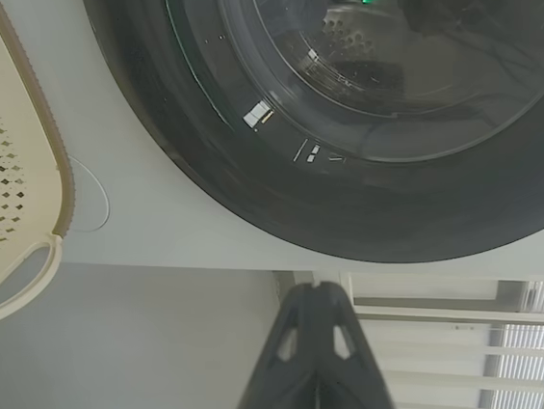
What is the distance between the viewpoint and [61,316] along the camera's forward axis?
0.660 metres

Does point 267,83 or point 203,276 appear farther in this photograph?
point 203,276

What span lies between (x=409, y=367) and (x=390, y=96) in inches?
67.47

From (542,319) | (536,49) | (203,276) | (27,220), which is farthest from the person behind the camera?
(542,319)

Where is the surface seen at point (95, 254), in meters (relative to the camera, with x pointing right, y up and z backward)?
(-0.215, -0.063, -0.600)

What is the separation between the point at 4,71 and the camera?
43.3cm

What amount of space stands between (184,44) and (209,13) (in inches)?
1.34

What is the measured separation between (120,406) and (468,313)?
1.298 meters

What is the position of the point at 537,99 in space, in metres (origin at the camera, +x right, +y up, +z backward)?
(0.214, 0.084, -0.354)

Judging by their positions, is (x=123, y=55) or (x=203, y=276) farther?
(x=203, y=276)

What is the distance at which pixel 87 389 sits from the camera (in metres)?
0.703

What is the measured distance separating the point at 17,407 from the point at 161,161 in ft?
1.167

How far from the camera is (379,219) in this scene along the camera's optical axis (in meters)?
0.414

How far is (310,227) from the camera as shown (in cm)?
42.9

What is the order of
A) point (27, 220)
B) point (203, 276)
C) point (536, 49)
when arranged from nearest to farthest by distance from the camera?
point (536, 49)
point (27, 220)
point (203, 276)

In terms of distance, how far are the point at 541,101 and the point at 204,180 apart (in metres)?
0.291

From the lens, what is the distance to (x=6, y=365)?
0.570 m

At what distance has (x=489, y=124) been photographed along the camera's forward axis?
1.234 feet

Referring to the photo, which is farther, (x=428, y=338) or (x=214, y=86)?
(x=428, y=338)

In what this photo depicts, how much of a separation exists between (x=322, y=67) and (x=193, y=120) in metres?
0.127

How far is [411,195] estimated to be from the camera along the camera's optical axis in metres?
0.401

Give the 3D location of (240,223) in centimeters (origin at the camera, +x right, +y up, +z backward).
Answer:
(-3.3, -2.2, -51.4)

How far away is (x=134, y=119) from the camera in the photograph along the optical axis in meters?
0.475
